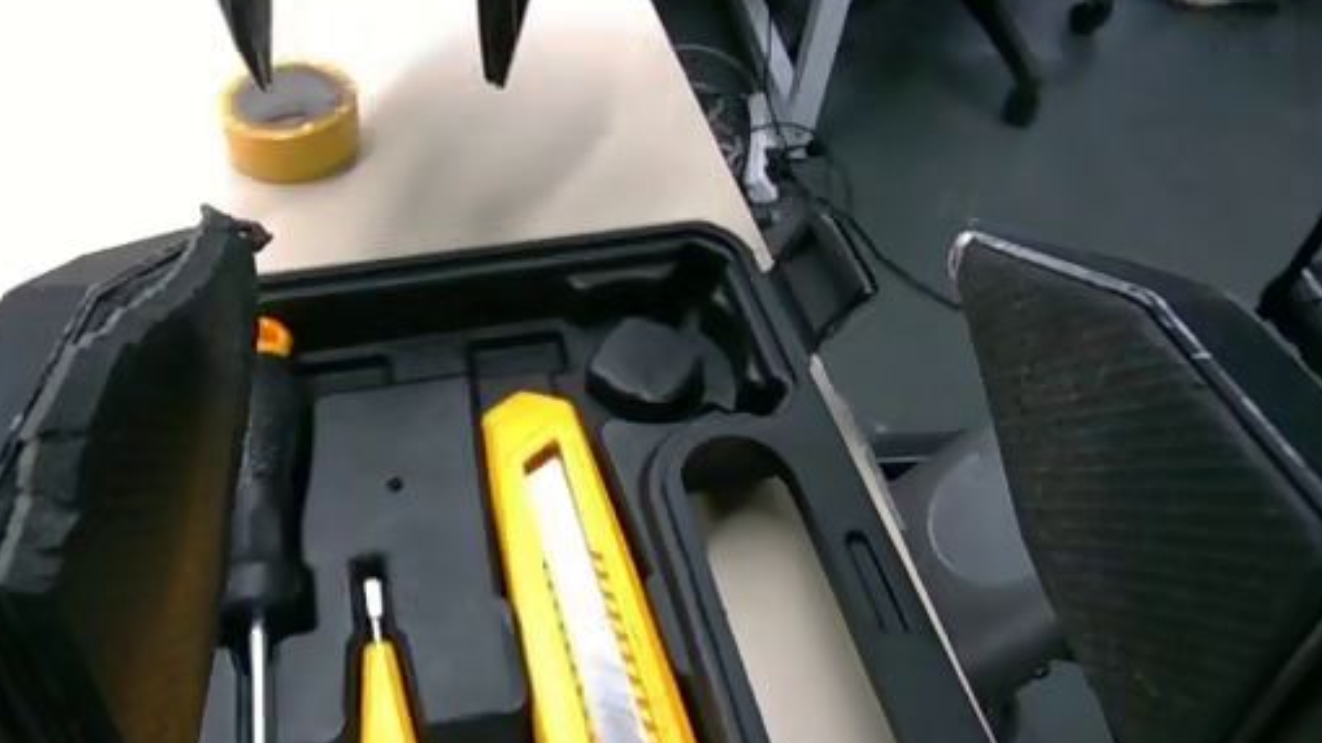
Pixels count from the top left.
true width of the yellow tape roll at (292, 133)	0.047 metres
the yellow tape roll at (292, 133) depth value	0.364 metres
